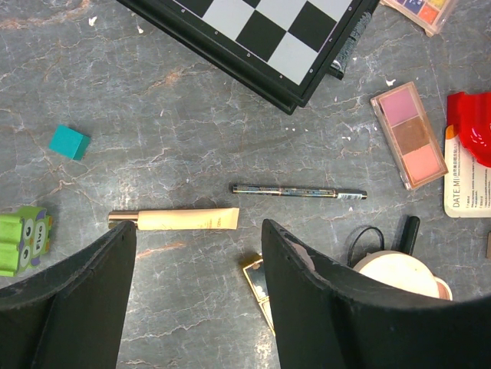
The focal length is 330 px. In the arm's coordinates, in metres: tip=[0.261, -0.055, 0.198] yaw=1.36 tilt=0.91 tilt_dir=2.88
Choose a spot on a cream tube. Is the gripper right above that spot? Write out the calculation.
Cream tube: pixel (178, 220)
Going straight down, the gripper lands at: (186, 209)
Error right in the picture ≈ -0.008 m
Error up in the picture ≈ -0.009 m
Picture right, in the arm's axes = (cos(yaw), sin(yaw)) = (cos(1.36), sin(1.36)) = (0.209, 0.978)
Picture up, in the arm's axes = (-sin(yaw), cos(yaw)) = (-0.978, 0.209)
Move = error right · picture right + error up · picture up = -0.008 · (0.209, 0.978) + (-0.009) · (-0.978, 0.209) = (0.007, -0.010) m
Goal = tip + move = (0.261, -0.055) + (0.007, -0.010) = (0.268, -0.065) m
Distance to move = √(0.007² + (-0.010)²) = 0.012 m
Lined up (within 0.02 m)? 0.012 < 0.02, so yes
